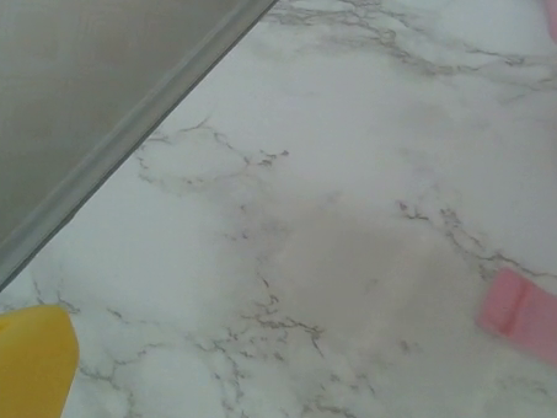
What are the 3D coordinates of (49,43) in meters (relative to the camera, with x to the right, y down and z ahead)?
(-0.124, -0.090, 0.264)

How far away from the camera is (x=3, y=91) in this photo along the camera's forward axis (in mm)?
258

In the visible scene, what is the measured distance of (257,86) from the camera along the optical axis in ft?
0.898

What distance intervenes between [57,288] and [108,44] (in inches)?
5.75

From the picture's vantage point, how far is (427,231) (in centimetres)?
20.8

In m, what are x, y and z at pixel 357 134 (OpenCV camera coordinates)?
(0.040, -0.038, 0.242)

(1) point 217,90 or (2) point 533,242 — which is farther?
(1) point 217,90

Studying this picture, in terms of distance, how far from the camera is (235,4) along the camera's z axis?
1.045 feet

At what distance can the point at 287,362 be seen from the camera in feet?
0.644

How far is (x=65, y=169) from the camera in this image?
28.0 centimetres

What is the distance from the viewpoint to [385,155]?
231 mm

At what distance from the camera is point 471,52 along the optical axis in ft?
0.819

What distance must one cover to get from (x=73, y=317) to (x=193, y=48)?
17.4 centimetres

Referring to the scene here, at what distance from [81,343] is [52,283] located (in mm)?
38

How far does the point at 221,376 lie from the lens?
0.200 m

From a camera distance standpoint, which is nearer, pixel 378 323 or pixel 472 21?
pixel 378 323

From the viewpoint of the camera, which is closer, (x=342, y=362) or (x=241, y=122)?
(x=342, y=362)

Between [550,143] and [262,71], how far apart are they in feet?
0.521

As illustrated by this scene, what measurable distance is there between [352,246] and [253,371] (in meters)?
0.067

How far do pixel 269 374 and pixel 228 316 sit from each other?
0.031 meters

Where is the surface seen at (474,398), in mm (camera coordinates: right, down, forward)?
(72, 70, 173)
